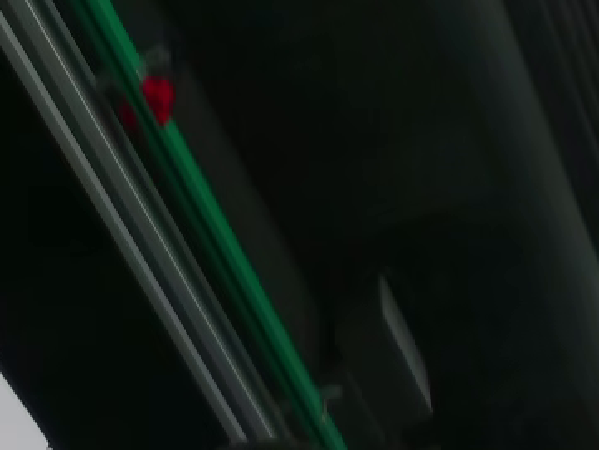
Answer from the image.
Point (546, 211) sits 2.95 m from the camera.
In the comparison between point (339, 83) and point (27, 24), the closer to the camera is point (27, 24).
Seen from the camera, of point (420, 158) and point (146, 136) the further one is point (420, 158).
In this image, the depth of point (501, 117) is roughly 2.82 m.
